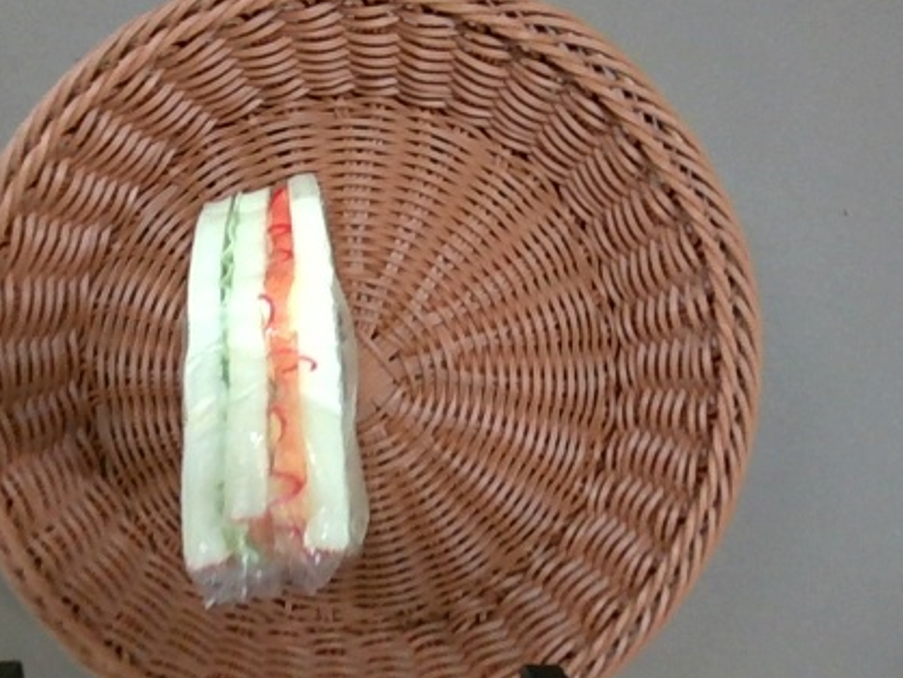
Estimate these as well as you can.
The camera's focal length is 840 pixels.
Operator: Turn this picture through a half turn: is the sandwich then on the right or left of it?
Robot: Right.
Operator: If the sandwich gets towed away from the middle of the image, which side goes first, right or left?
Robot: Left.
